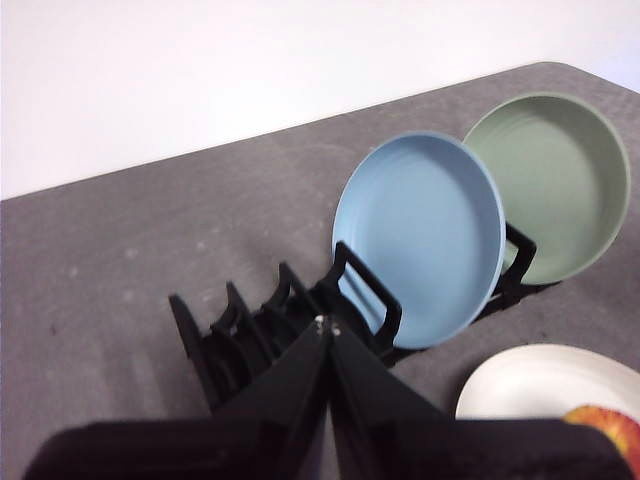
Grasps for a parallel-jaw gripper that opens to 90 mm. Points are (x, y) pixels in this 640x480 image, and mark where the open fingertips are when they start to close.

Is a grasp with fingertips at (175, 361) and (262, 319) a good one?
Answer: Yes

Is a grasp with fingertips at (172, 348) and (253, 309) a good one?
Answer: Yes

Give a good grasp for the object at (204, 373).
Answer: [[179, 363], [264, 327]]

